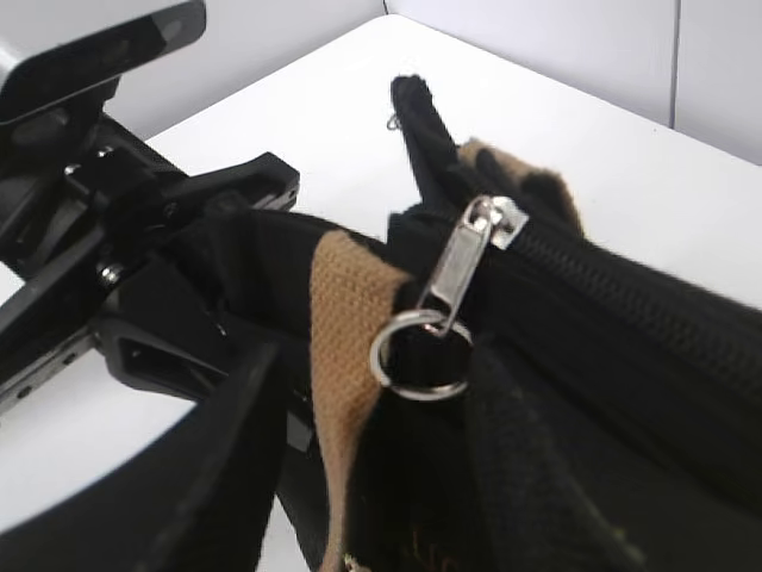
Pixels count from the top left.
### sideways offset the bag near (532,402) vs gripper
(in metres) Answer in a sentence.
That's 0.024 m right.

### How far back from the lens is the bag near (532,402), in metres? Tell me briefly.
About 0.091 m.

